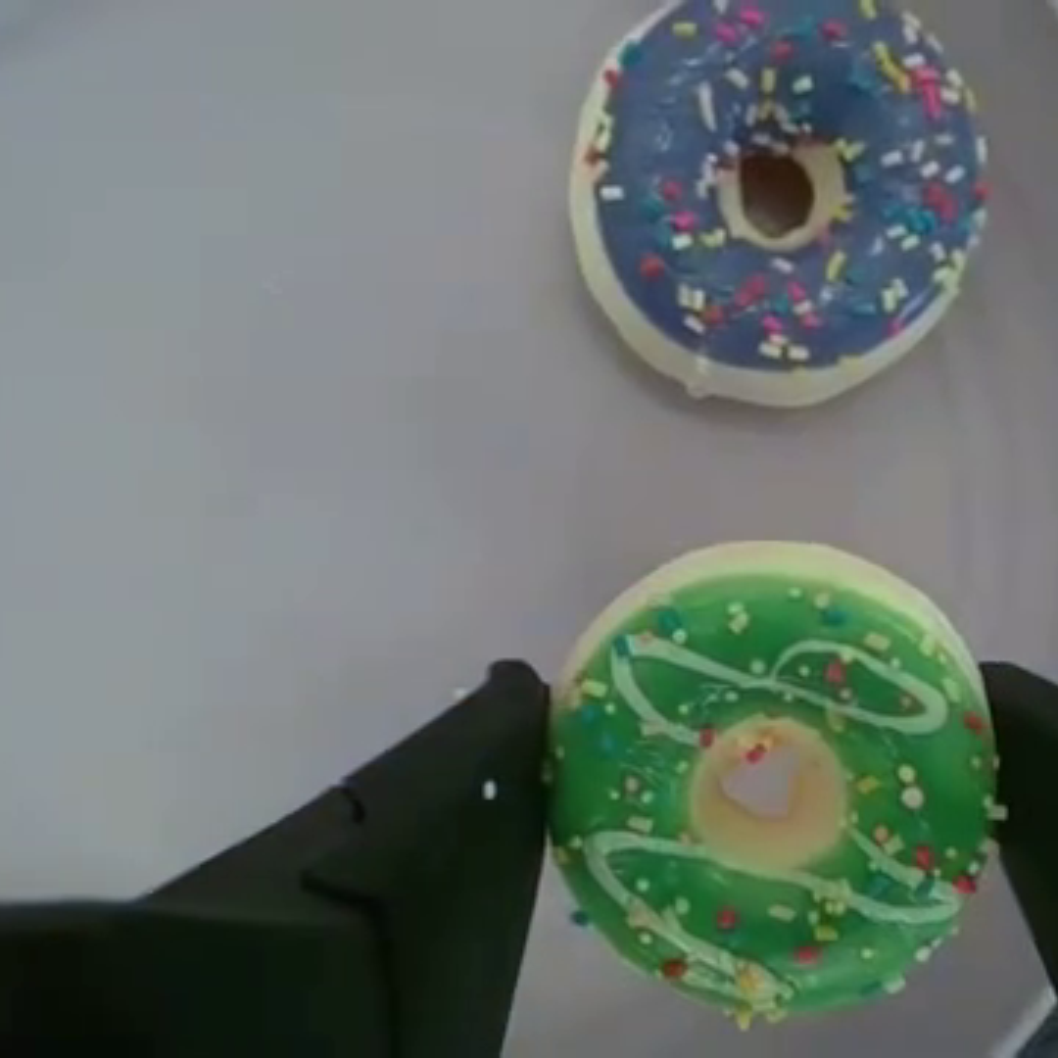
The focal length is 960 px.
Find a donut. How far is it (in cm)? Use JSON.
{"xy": [771, 768], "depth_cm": 8.6}
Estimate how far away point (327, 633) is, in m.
0.116
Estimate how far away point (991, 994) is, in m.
0.120
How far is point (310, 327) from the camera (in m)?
0.112
